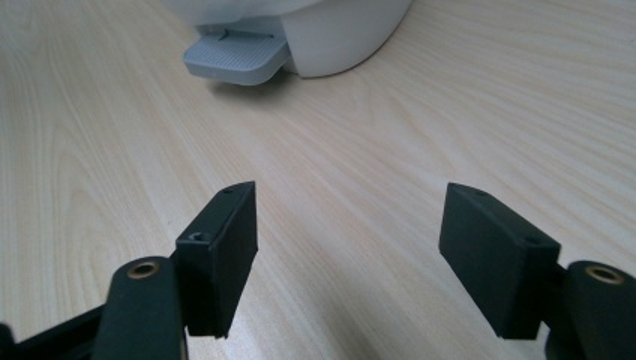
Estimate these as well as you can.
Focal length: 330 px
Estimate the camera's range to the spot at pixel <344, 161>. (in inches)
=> 7.0 in.
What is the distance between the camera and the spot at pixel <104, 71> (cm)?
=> 27.8 cm.
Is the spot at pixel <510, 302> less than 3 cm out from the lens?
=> No.
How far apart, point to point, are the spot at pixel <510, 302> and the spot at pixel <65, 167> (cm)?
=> 25.5 cm.
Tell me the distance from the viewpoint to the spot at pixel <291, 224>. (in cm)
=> 15.9 cm.
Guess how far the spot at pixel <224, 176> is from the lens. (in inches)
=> 7.3 in.
